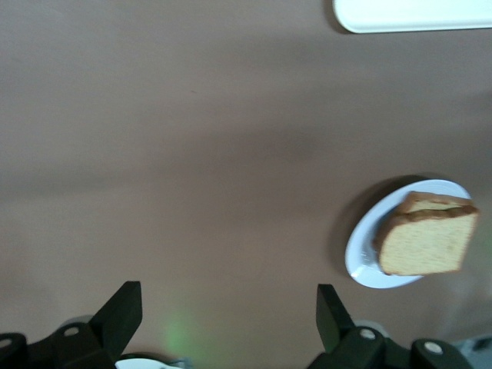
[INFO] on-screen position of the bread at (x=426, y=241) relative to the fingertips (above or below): above
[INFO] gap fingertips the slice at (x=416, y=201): 36.3 centimeters
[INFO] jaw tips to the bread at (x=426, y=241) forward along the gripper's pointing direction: 27.7 centimeters
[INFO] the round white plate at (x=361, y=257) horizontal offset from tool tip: 19.7 centimeters to the right
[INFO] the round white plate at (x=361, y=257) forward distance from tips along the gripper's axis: 32.1 centimeters
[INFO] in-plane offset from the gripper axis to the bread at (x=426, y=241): 27.6 centimeters to the right and 4.3 centimeters down
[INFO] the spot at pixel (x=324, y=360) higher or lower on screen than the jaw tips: lower
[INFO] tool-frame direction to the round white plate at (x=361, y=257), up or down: down
